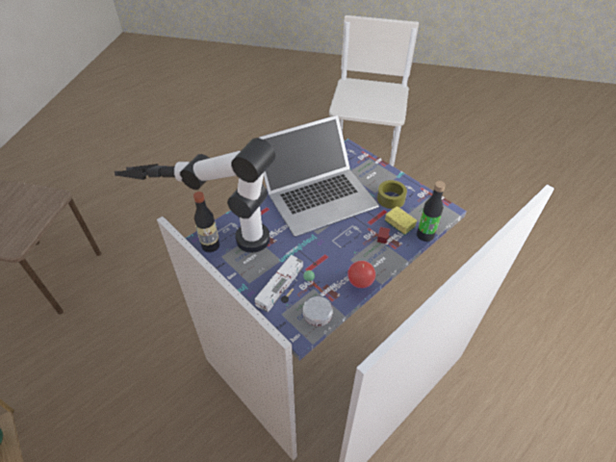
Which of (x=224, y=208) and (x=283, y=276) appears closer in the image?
(x=283, y=276)

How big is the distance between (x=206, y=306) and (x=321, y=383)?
782 mm

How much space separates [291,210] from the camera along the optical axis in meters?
1.60

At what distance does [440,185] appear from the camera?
1368 mm

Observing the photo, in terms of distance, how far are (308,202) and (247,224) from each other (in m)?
0.29

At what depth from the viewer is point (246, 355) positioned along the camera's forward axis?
57.83 inches

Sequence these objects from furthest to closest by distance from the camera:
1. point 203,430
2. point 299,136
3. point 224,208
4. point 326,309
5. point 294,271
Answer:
point 224,208
point 203,430
point 299,136
point 294,271
point 326,309

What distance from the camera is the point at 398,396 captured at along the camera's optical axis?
1.47m

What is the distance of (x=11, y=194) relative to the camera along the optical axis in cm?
218.5

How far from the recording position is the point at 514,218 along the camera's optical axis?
1.25 meters

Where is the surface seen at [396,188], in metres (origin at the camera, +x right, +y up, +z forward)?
(0.320, 0.156, 1.661)

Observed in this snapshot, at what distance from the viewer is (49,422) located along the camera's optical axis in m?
1.93

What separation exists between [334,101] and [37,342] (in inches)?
79.77

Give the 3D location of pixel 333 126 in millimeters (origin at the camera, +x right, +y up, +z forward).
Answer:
(95, 388, 1695)

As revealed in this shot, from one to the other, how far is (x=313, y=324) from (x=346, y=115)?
1.64 m

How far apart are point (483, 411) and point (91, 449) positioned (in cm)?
164.3

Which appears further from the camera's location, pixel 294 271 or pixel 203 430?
pixel 203 430

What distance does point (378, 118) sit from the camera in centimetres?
261.2

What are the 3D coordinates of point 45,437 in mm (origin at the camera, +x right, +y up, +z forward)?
(-1085, -854, 1889)

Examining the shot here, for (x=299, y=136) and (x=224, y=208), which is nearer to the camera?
(x=299, y=136)

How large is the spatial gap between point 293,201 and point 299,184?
0.09 meters

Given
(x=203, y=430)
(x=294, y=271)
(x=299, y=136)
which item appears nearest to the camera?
(x=294, y=271)

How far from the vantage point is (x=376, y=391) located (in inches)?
45.59
